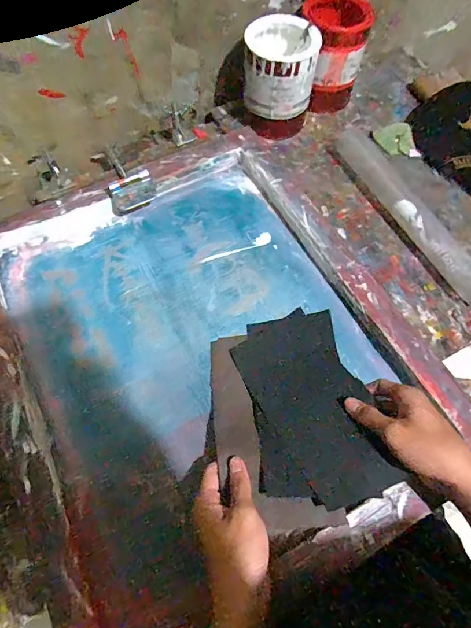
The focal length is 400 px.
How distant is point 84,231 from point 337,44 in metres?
0.497

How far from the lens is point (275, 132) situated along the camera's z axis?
0.684 metres

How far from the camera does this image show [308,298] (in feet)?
1.769

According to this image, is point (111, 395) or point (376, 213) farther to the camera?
point (376, 213)

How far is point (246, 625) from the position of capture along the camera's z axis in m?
0.351

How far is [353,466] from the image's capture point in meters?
0.413

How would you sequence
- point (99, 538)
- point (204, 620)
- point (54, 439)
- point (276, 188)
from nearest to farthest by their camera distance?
point (204, 620) < point (99, 538) < point (54, 439) < point (276, 188)

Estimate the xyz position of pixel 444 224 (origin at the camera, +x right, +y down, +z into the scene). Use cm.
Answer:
(30.8, -13.1, 59.2)

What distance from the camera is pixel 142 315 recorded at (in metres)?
0.520

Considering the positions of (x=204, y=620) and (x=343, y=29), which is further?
(x=343, y=29)

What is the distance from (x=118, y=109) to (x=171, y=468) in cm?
56.0

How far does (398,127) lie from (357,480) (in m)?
0.594

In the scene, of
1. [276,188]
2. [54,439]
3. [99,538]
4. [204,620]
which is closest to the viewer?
[204,620]

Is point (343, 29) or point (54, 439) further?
point (343, 29)

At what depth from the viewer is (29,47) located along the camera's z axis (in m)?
0.544

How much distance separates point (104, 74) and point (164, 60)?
0.096m

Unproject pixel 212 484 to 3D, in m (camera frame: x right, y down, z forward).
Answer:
(-0.023, 0.170, 0.400)

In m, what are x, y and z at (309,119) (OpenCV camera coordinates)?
(0.131, -0.343, 0.712)

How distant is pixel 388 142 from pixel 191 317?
474mm

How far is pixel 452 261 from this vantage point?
54.3 cm

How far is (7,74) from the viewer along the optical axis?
1.804 ft

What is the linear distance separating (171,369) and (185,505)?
0.495 ft

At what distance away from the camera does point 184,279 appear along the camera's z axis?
1.784 ft
